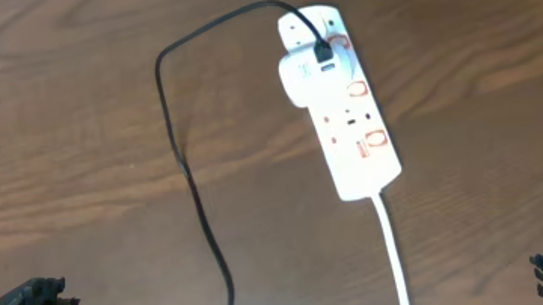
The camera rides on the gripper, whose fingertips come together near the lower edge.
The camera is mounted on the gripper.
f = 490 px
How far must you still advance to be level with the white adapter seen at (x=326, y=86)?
36.4 centimetres
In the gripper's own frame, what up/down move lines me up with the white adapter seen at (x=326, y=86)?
down by 9.0 centimetres
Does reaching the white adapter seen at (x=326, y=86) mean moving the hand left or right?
right
